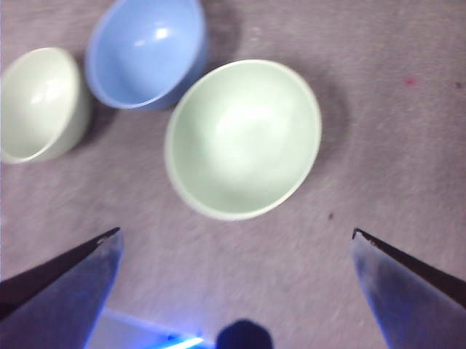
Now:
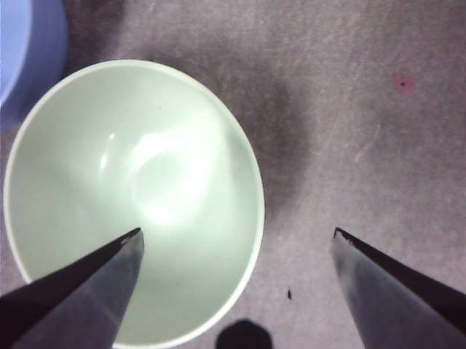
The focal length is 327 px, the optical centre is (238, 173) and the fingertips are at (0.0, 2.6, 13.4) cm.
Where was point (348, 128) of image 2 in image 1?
[374, 108]
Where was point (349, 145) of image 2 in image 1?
[375, 118]
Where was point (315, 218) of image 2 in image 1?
[351, 164]
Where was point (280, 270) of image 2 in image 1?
[325, 199]
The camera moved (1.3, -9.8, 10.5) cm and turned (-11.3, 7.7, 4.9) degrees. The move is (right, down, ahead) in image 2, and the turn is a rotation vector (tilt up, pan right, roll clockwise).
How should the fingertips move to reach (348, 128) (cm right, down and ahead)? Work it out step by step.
In image 1: (374, 108)
Lens distortion: small
With the camera's turn undone = (374, 108) rotated by (11.3, -7.7, -4.9) degrees = (323, 32)
Shift in y = 32 − 128 = -96 px
Pixels from centre = 32 − 173 = -141 px
Depth = (focal length × move down − pixels from centre × move ahead) ÷ shift = (327 × (-9.8) − (-141) × 10.5) ÷ (-96) = (-3204.6 − (-1480.5)) ÷ (-96) = -1724.1 ÷ (-96) = 18.0 cm
Right of the camera = (x − centre x) × depth ÷ focal length = (348 − 238) × 18.0 ÷ 327 = 6.1 cm
Down from the camera = (y − centre y) × depth ÷ focal length = (128 − 173) × 18.0 ÷ 327 = -2.5 cm
Offset = (right, down, depth) − fingertips = (6.1, -2.5, 18.0) − (0.0, 2.6, 13.4) = (6.1, -5.1, 4.6) cm
Is that point where the fingertips would close? no
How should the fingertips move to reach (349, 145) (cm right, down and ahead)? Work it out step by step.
In image 1: (375, 118)
Lens distortion: small
With the camera's turn undone = (375, 118) rotated by (11.3, -7.7, -4.9) degrees = (324, 43)
Shift in y = 43 − 145 = -102 px
Pixels from centre = 43 − 173 = -130 px
Depth = (focal length × move down − pixels from centre × move ahead) ÷ shift = (327 × (-9.8) − (-130) × 10.5) ÷ (-102) = (-3204.6 − (-1365)) ÷ (-102) = -1839.6 ÷ (-102) = 18.0 cm
Right of the camera = (x − centre x) × depth ÷ focal length = (349 − 238) × 18.0 ÷ 327 = 6.1 cm
Down from the camera = (y − centre y) × depth ÷ focal length = (145 − 173) × 18.0 ÷ 327 = -1.5 cm
Offset = (right, down, depth) − fingertips = (6.1, -1.5, 18.0) − (0.0, 2.6, 13.4) = (6.1, -4.1, 4.6) cm
Is that point where the fingertips would close? no
